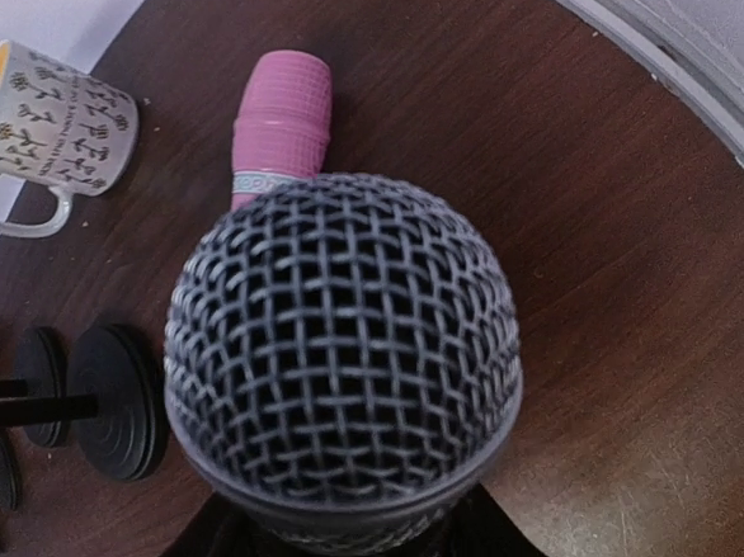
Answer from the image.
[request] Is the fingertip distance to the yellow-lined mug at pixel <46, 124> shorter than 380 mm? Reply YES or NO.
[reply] YES
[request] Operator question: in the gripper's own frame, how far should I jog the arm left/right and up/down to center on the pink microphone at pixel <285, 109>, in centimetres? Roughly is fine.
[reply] 3 cm left; 7 cm up
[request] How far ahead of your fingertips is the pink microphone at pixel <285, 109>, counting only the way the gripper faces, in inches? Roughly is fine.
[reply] 5 in
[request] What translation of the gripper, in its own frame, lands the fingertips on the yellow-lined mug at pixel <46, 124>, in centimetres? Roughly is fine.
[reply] 19 cm left; 7 cm up; 17 cm forward
